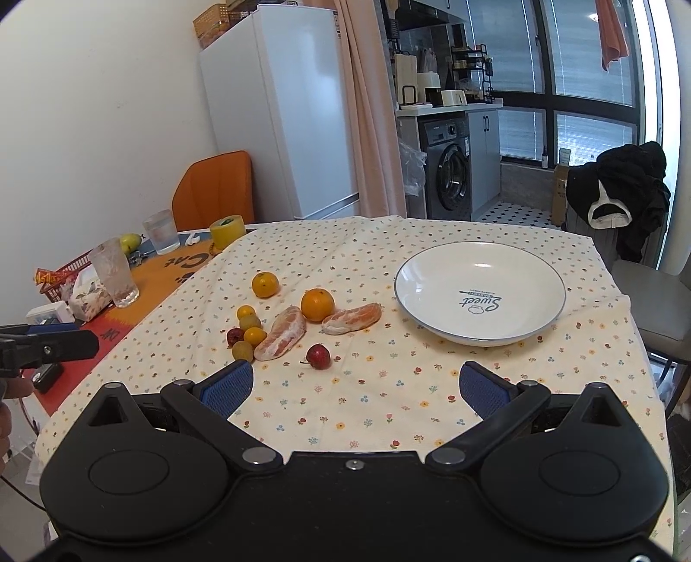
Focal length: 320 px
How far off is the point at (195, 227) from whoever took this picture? 1304 millimeters
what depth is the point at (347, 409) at 283 millimeters
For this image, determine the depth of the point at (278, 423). 277 millimeters
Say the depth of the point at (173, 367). 359 millimeters
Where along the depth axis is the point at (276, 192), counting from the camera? 1196 millimeters
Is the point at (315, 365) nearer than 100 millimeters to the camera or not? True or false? false
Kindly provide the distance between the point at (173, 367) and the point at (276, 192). 962 millimeters
